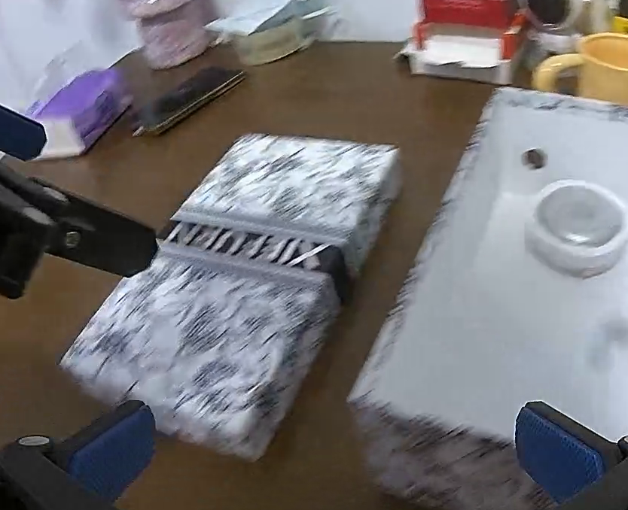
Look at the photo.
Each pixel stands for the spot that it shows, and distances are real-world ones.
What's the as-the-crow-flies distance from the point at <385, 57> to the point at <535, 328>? 454 millimeters
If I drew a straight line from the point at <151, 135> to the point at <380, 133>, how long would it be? 269 millimeters
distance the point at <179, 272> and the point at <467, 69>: 400 millimeters
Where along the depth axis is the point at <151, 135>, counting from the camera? 639 millimeters
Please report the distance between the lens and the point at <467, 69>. 599 millimeters
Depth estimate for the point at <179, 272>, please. 396 millimeters
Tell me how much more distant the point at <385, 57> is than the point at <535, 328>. 341 millimeters
